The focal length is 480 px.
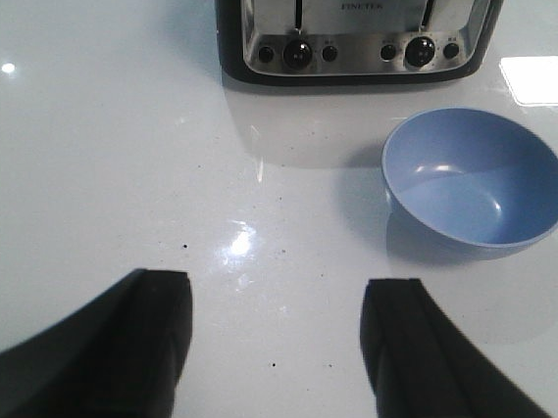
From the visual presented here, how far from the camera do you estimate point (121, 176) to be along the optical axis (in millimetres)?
426

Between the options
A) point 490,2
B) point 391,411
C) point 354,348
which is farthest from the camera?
point 490,2

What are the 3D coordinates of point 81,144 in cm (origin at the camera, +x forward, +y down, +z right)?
(44.9, -6.0, -18.3)

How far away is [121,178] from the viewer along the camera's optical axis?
1.394 feet

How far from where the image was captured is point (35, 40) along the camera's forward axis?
54.3cm

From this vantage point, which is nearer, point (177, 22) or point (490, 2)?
point (490, 2)

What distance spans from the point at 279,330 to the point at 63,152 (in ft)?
0.858

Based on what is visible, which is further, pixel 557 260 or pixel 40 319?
pixel 557 260

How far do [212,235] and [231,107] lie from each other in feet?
0.499

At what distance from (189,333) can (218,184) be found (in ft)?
1.022

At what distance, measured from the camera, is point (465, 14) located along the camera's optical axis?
42.6 centimetres

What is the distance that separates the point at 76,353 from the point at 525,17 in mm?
638

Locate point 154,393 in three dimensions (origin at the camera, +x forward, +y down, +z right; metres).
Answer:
(0.080, 0.030, -0.020)

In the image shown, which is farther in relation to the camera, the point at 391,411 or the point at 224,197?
the point at 224,197

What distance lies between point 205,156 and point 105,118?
0.112 meters

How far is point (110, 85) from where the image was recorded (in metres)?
0.498

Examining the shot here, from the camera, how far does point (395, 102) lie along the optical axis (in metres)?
0.481

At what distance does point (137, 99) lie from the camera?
1.593 feet

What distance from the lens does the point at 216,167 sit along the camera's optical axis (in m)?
0.431

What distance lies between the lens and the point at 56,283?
366mm

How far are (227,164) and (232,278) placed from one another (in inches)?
4.52

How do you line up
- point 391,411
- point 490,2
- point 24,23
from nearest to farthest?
point 391,411
point 490,2
point 24,23

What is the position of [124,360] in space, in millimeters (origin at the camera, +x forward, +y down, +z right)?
(85, 26, -27)
